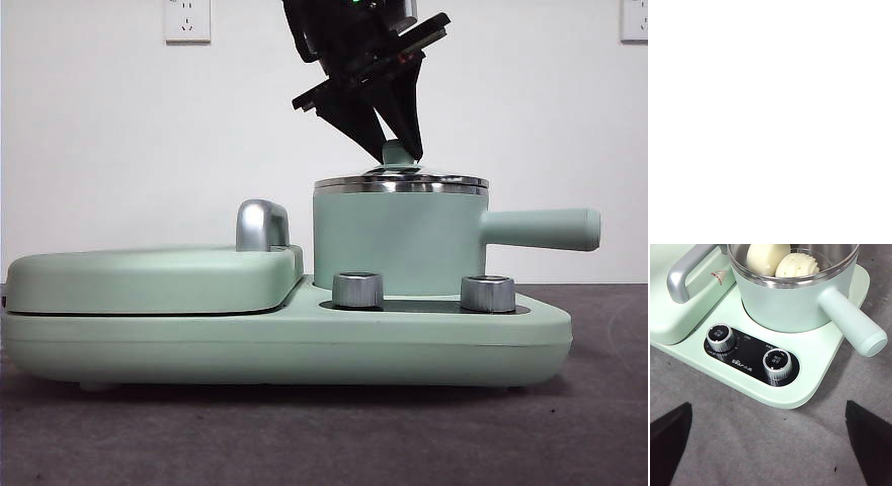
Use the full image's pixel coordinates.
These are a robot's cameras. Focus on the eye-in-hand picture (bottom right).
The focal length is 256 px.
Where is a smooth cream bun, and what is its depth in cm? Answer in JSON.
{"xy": [768, 254], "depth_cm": 32.1}
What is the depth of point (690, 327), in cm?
34.9
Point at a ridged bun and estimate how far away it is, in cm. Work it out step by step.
Location: (797, 265)
Opposite edges: (778, 265), (817, 265)
Size in the image = 817 - 778 = 39 px
Real size ≈ 4.8 cm
Distance = focal length · real size / size in the image = 256 · 4.8 / 39 = 31.5 cm
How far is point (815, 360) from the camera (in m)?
0.31
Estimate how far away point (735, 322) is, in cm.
35.7
